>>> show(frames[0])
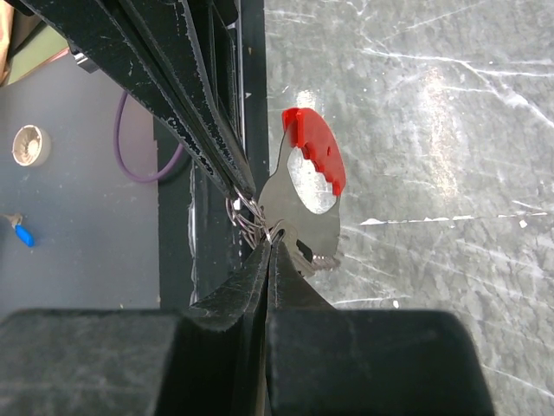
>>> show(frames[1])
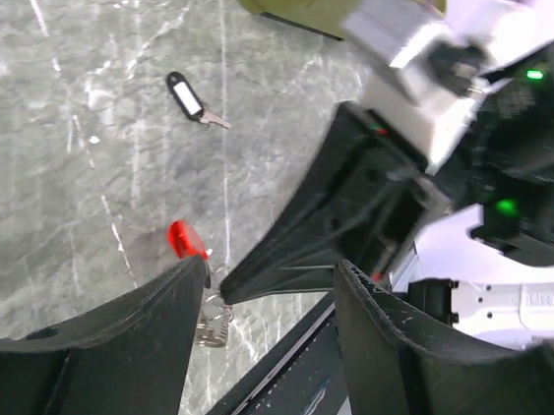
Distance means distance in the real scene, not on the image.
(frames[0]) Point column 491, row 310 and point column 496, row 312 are 0.5cm apart.
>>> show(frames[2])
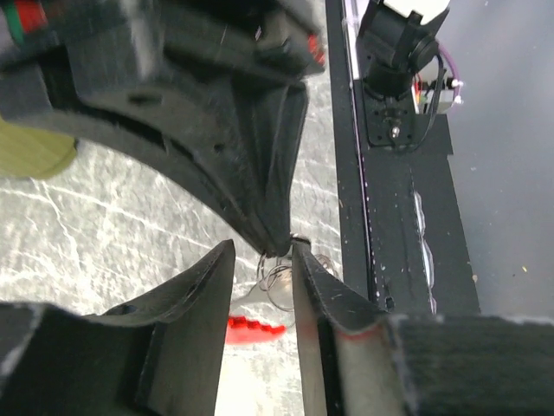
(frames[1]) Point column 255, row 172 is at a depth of 44.4cm.
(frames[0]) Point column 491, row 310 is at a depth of 32.1cm.
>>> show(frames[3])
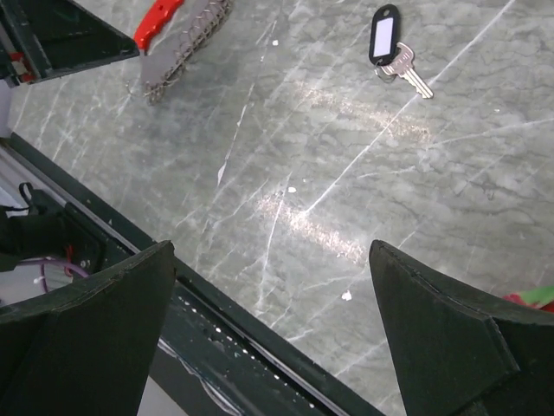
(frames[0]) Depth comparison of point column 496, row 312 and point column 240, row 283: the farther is point column 496, row 312.
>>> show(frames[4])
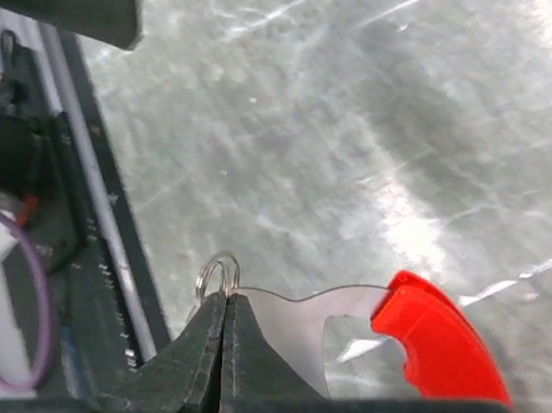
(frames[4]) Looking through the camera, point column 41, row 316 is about 37.4cm away.
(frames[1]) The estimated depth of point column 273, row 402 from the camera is 41.5cm.
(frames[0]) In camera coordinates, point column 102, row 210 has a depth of 48.0cm.
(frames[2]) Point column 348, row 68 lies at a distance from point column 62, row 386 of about 55.8cm.
